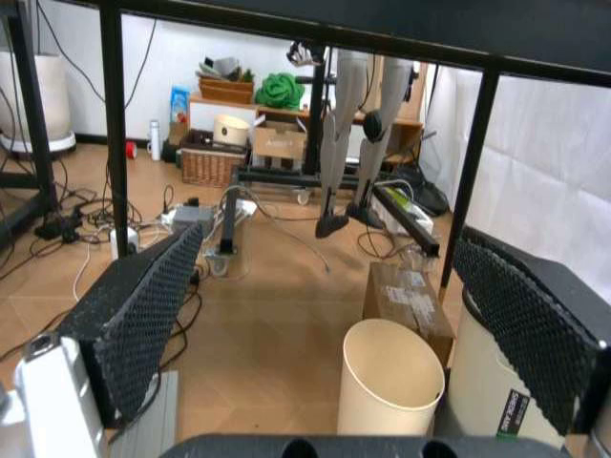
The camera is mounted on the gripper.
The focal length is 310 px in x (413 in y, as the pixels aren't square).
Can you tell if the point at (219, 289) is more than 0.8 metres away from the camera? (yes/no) Yes
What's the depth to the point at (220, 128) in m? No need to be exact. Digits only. 2.0
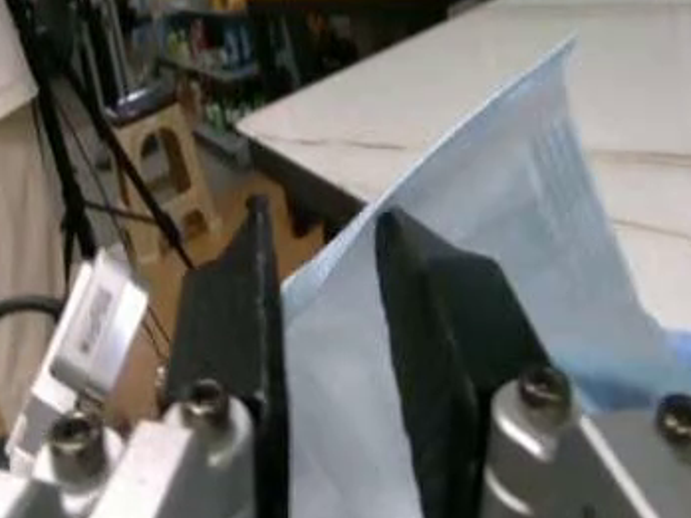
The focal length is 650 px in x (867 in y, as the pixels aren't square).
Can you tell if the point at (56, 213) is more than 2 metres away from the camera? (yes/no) No
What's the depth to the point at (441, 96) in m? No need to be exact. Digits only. 0.7
